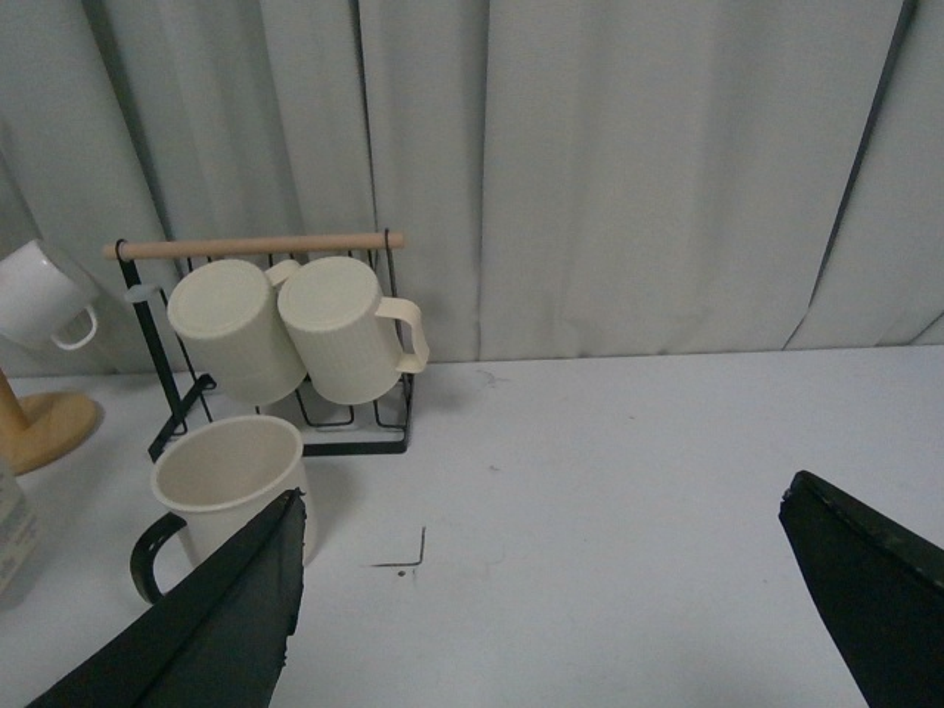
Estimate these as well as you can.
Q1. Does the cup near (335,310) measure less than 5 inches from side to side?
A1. Yes

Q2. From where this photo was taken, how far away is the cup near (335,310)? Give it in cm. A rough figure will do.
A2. 42 centimeters

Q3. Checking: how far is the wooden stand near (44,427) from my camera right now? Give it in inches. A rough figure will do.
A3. 22 inches

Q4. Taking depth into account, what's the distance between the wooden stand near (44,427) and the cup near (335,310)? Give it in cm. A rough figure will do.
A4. 34 centimeters

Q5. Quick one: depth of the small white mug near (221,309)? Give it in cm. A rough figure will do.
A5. 42 centimeters

